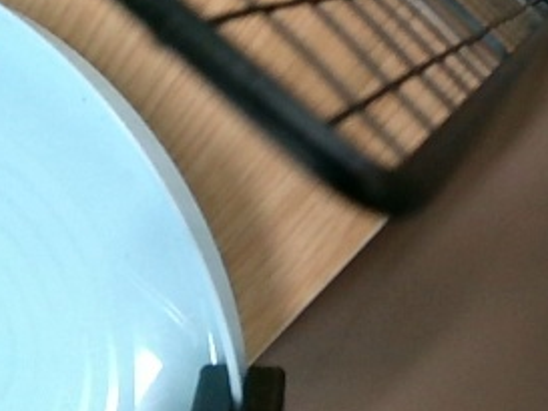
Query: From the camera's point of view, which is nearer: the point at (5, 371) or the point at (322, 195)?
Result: I'd say the point at (322, 195).
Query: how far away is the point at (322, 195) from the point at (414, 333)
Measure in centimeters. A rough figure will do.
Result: That's roughly 20cm.
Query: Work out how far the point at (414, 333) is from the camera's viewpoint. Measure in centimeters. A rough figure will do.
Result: Estimated at 35cm.
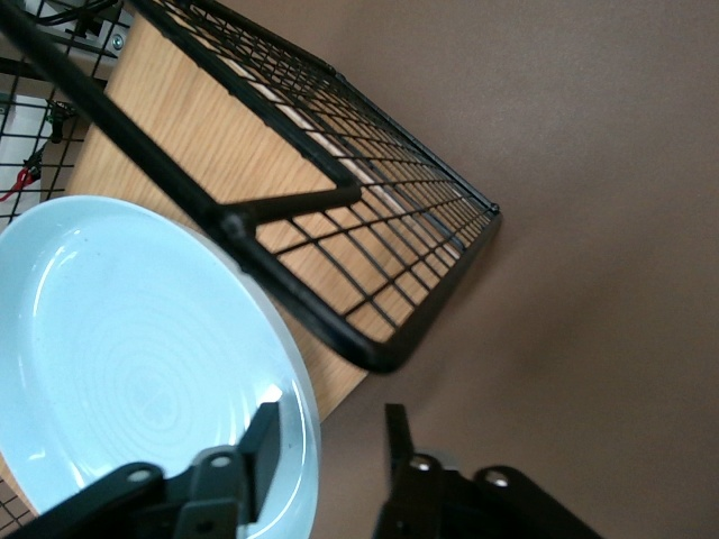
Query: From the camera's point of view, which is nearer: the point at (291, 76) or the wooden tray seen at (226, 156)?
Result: I'd say the wooden tray seen at (226, 156).
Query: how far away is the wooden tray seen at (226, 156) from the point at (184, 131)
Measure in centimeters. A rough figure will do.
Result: That's roughly 2cm.
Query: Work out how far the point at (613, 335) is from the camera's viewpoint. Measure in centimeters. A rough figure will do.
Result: Estimated at 28cm.
